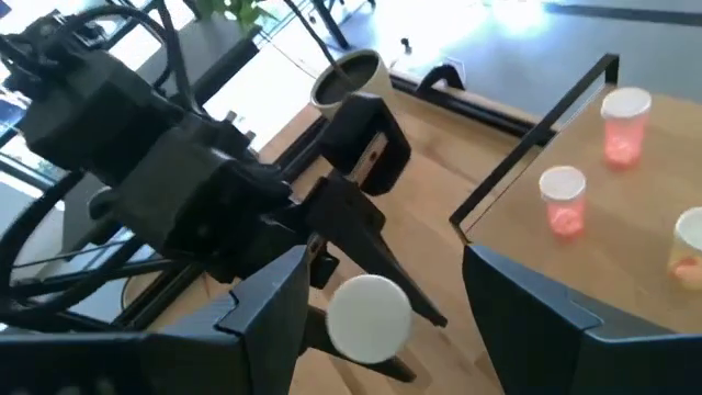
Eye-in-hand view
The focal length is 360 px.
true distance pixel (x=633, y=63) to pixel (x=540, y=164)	166.2 cm
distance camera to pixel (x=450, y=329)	42.0 cm
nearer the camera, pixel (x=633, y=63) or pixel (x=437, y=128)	pixel (x=437, y=128)
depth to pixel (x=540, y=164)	32.1 cm
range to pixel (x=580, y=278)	25.0 cm
